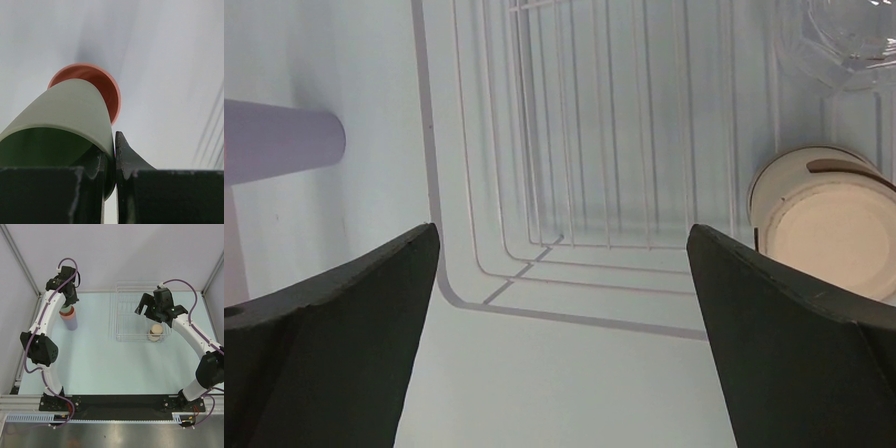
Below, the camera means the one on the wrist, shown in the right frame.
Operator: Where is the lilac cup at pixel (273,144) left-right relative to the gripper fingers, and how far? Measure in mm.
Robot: left by 281 mm
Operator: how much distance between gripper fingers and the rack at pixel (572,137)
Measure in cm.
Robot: 21.6 cm
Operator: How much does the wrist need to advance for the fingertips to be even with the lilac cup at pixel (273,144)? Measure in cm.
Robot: 21.0 cm
